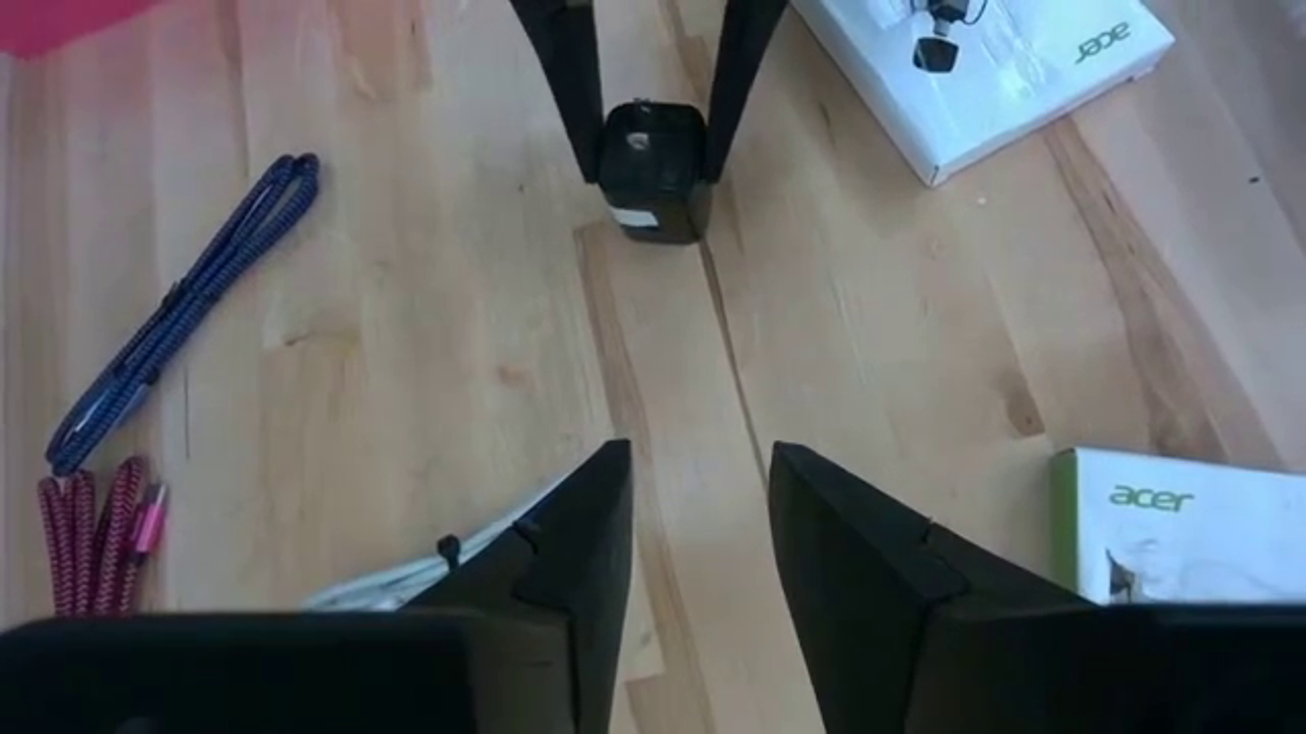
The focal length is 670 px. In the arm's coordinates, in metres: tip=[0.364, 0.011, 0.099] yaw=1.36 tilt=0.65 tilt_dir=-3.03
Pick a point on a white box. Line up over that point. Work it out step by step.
White box: at (1049, 49)
Going straight down, the gripper lands at: (761, 504)
Offset right in the image ~ 0.099 m
Offset up in the image ~ 0.142 m
Image right, in the arm's axes = (cos(yaw), sin(yaw)) = (cos(1.36), sin(1.36)) = (0.209, 0.978)
Image up, in the arm's axes = (-sin(yaw), cos(yaw)) = (-0.978, 0.209)
Move = offset right * image right + offset up * image up = 0.099 * (0.209, 0.978) + 0.142 * (-0.978, 0.209) = (-0.118, 0.127) m
New position = tip + move = (0.364, 0.011) + (-0.118, 0.127) = (0.246, 0.138) m
Distance to move = sqrt((-0.118)**2 + 0.127**2) = 0.173 m
Lined up before the move (within 0.02 m)? 0.173 >= 0.02, so no
